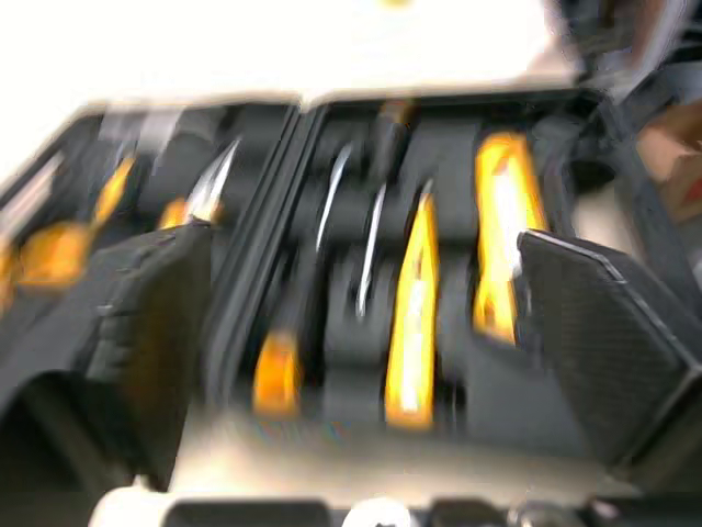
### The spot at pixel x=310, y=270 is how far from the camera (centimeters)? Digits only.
20.5

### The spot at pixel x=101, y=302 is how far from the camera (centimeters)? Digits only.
6.0

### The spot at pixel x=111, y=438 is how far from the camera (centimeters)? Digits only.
6.2

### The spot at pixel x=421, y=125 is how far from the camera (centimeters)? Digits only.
26.8

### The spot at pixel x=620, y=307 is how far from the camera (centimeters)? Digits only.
6.6

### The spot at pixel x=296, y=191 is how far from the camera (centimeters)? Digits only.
23.5

